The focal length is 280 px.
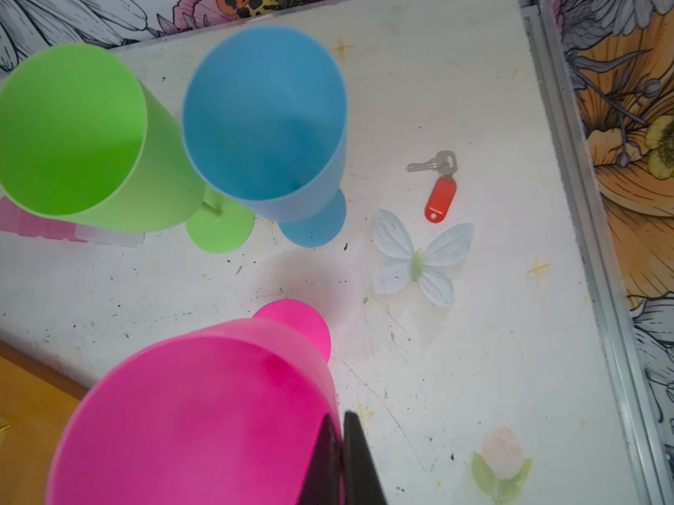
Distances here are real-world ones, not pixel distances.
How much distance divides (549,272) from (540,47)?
0.803 feet

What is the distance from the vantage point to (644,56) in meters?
0.279

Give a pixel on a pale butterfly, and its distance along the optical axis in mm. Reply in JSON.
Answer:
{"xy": [421, 257], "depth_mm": 294}

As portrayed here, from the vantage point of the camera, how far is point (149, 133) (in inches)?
5.76

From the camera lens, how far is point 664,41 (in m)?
0.262

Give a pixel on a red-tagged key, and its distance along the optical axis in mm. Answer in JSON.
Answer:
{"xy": [438, 188], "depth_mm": 300}

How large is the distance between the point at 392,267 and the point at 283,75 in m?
0.189

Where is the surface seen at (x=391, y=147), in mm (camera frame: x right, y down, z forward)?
(58, -105, 308)

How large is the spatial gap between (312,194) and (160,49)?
0.319 meters

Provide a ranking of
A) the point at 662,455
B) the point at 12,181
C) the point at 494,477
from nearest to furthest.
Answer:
the point at 12,181, the point at 494,477, the point at 662,455

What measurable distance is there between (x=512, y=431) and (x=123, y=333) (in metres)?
0.411

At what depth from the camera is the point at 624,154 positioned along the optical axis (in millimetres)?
308

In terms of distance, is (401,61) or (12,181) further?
(401,61)

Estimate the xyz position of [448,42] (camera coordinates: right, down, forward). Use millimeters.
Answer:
(123, -214, 317)

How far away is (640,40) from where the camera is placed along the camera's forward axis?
0.280 m

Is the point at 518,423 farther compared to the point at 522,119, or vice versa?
the point at 522,119

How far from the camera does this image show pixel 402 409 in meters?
0.280

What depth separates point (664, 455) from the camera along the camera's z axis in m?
0.302

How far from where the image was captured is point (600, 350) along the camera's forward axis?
0.277 metres
